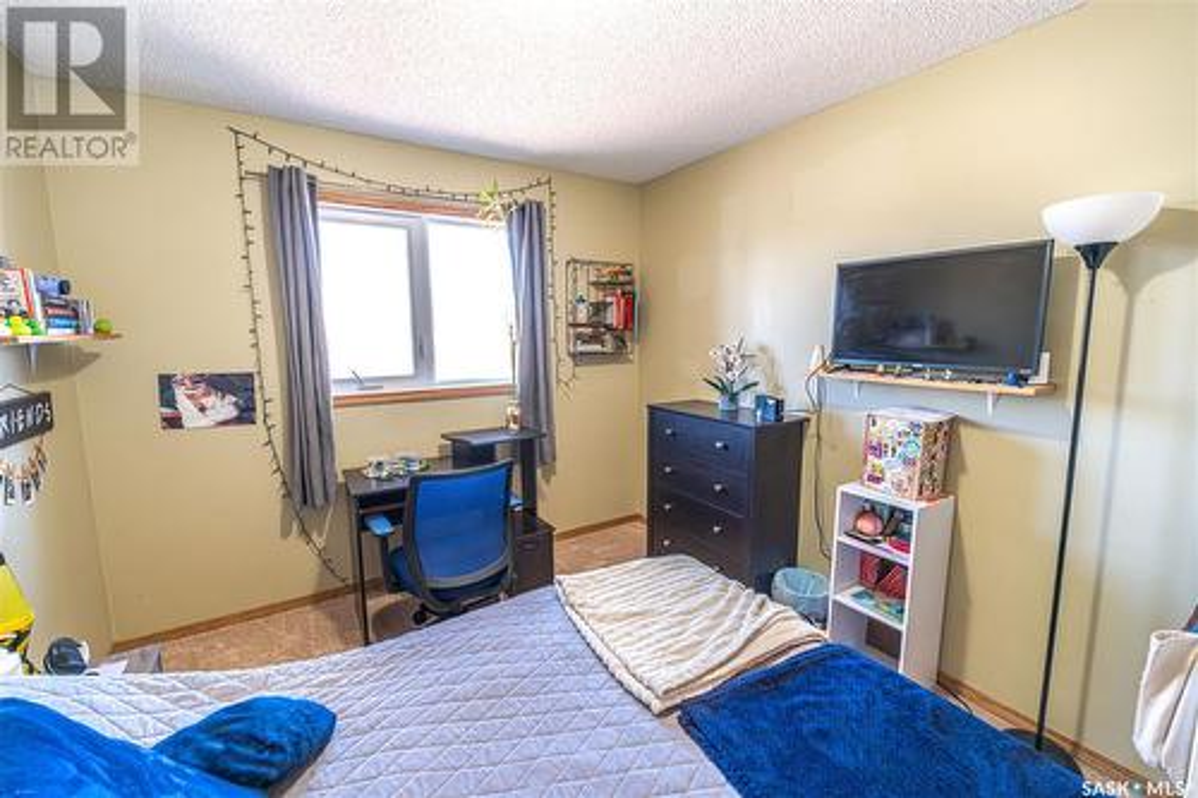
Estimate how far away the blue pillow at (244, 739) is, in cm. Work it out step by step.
Edges: (154, 749), (335, 716)
True size ≈ 36.2 cm
Apparent size = √((335 - 154)² + (749 - 716)²) = 184 px
Focal length ≈ 520 px
Depth = focal length × true size / apparent size = 520 × 36.2 / 184 = 102.3 cm
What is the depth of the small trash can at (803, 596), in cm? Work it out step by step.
Edges: (811, 569), (811, 622)
True size ≈ 26.4 cm
Apparent size = 622 - 569 = 53 px
Depth = focal length × true size / apparent size = 520 × 26.4 / 53 = 259.0 cm
